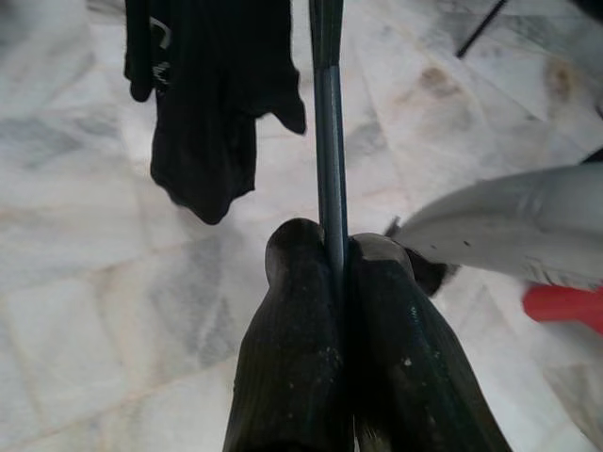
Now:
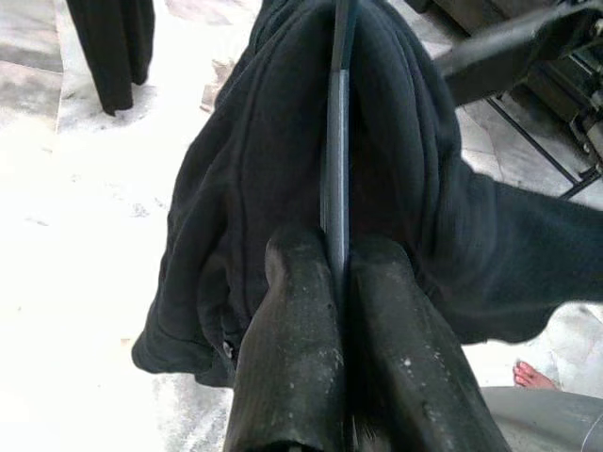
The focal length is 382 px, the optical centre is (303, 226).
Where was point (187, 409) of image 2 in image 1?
[190, 308]
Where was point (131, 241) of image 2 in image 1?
[74, 176]
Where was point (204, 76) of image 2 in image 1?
out of view
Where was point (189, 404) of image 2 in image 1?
[190, 304]
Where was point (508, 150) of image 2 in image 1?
out of view
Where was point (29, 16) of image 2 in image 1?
out of view
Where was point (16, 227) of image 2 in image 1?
out of view
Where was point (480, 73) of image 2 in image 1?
out of view
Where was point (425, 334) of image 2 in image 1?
on the gripper
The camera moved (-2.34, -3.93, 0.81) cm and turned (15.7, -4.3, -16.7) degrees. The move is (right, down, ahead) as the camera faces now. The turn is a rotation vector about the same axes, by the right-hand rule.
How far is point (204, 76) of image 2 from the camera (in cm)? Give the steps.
In image 1: out of view, so can't triangulate
Estimated depth ~ 107.2 cm
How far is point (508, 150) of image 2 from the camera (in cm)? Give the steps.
In image 1: out of view, so can't triangulate
Estimated depth ~ 127.7 cm
